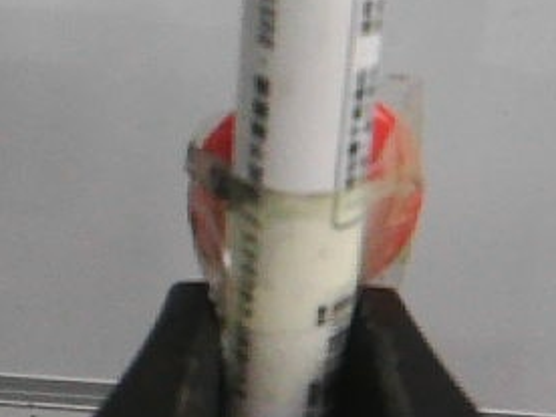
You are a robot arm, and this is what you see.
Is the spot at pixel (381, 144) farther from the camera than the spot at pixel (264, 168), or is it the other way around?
The spot at pixel (381, 144)
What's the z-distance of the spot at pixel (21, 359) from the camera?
Approx. 226 millimeters
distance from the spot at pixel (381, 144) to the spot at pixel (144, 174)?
Approx. 85 millimeters
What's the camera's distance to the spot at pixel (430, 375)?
Approx. 95 millimeters
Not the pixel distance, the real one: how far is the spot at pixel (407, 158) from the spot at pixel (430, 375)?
Approx. 36 millimeters
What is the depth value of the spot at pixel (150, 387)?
Approx. 91 millimeters
